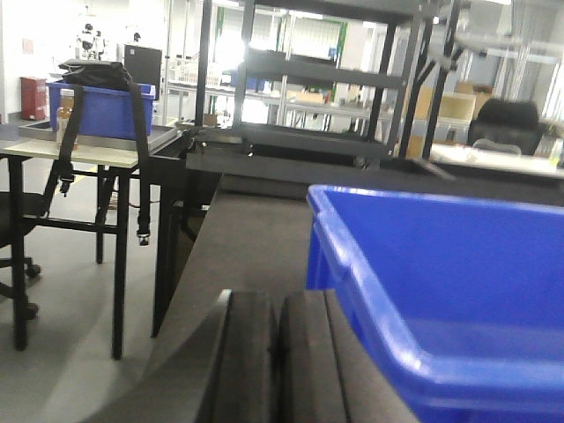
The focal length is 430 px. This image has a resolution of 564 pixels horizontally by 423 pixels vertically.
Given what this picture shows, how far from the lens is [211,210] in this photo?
1.04 meters

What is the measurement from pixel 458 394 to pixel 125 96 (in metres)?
1.74

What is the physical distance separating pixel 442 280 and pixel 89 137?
1.61m

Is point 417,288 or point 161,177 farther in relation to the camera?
point 161,177

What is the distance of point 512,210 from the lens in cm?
53.0

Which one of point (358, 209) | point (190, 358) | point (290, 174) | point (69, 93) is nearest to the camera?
point (190, 358)

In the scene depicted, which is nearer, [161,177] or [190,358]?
[190,358]

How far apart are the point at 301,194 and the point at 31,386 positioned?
1.44 metres

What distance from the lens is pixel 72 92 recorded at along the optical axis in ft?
5.32

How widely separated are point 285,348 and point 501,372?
0.608 feet

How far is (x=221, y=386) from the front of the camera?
0.08 metres

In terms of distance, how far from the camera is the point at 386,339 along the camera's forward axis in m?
0.24

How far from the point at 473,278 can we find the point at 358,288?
1.083 ft

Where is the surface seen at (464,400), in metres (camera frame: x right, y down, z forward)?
(0.094, 0.101, 0.213)

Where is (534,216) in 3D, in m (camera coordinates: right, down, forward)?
(0.317, 0.028, 0.528)

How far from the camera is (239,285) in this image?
670mm

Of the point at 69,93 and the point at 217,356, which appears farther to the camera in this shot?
the point at 69,93

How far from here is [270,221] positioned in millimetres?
990

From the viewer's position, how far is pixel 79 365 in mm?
1934

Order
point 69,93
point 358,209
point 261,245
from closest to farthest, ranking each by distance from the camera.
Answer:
point 358,209 < point 261,245 < point 69,93

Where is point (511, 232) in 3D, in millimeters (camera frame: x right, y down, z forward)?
(292, 48, 534)

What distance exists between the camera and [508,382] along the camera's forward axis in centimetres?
21.4

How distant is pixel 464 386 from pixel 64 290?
8.812 feet
